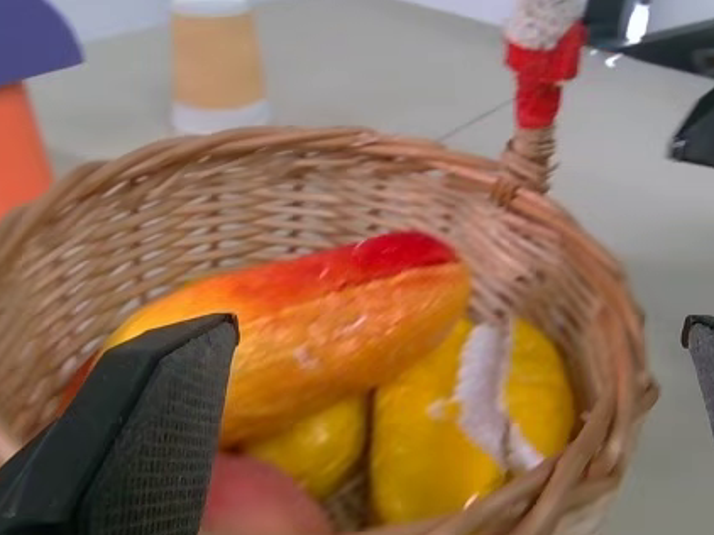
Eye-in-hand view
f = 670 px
the surface at (x=80, y=408) ↔ the mango near (x=283, y=329) distance ... 130 mm
the mango near (x=283, y=329) camera distance ... 200 mm
farther from lens, the surface at (x=498, y=457) or the surface at (x=80, y=408) ... The surface at (x=498, y=457)
straight-line distance the surface at (x=148, y=381) to the surface at (x=515, y=491) ... 84 mm
the surface at (x=515, y=491) depth value ... 130 mm
distance from the surface at (x=122, y=303) to the surface at (x=241, y=446) ... 89 mm
camera-to-surface at (x=122, y=303) distance ... 265 mm
